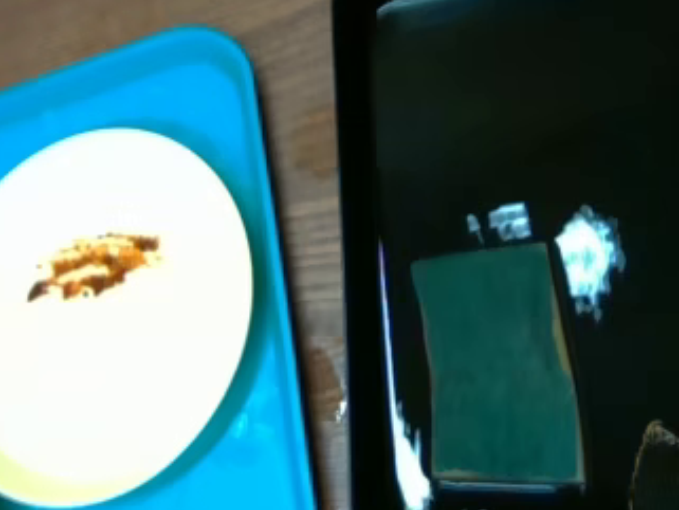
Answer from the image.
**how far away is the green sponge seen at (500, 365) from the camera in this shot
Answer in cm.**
28.8 cm

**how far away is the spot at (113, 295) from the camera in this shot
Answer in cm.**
35.3 cm

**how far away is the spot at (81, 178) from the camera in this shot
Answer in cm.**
36.8 cm

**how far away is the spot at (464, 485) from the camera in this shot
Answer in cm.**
28.3 cm

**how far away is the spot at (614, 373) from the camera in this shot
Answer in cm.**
28.0 cm

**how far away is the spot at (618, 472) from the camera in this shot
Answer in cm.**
27.1 cm

